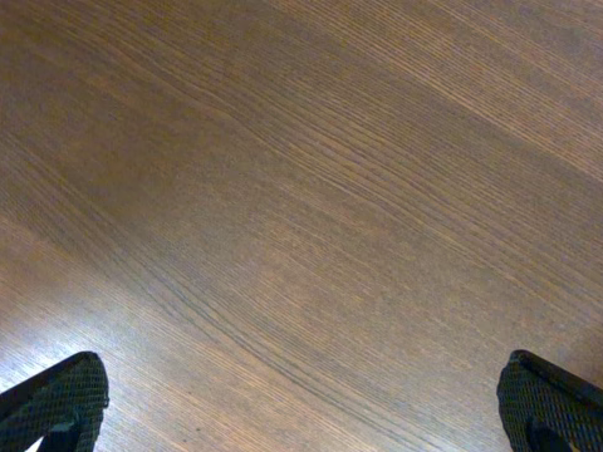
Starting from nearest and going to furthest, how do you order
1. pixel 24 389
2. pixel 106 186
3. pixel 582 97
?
pixel 24 389, pixel 582 97, pixel 106 186

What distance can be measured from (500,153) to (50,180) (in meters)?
0.393

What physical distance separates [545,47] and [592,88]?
0.049m

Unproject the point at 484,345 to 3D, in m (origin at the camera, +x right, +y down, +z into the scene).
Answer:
(0.150, 0.099, 0.330)

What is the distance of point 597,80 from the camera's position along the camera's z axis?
31.4 centimetres

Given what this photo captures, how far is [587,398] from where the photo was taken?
68 millimetres

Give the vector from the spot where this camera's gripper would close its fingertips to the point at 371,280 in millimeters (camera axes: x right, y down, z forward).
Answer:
(57, 12, 245)

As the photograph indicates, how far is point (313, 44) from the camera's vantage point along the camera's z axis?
34.2 cm

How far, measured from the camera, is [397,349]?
0.339 m

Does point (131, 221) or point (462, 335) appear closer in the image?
point (462, 335)

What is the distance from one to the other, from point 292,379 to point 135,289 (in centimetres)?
16.0

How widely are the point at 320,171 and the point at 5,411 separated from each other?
29.4cm

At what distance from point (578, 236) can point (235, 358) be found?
301 millimetres

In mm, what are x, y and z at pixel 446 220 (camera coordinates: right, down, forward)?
(119, -5, 331)

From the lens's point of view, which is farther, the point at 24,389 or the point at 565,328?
the point at 565,328

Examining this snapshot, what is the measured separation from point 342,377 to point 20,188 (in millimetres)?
337

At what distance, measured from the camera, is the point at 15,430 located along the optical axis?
67 mm

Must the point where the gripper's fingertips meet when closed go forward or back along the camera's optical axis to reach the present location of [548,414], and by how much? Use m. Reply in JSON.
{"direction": "back", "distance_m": 0.019}

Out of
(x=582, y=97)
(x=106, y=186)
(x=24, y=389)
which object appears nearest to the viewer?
(x=24, y=389)

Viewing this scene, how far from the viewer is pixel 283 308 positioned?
1.148 ft

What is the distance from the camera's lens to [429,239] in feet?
1.094

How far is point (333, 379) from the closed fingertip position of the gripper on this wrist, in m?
0.270

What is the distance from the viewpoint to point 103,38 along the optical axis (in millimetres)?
365

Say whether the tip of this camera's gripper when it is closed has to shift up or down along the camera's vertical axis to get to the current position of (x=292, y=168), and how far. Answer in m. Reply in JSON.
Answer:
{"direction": "up", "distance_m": 0.082}

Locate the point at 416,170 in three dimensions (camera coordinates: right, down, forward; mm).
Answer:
(94, -46, 333)

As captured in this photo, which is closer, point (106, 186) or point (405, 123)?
point (405, 123)

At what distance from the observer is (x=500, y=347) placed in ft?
1.077
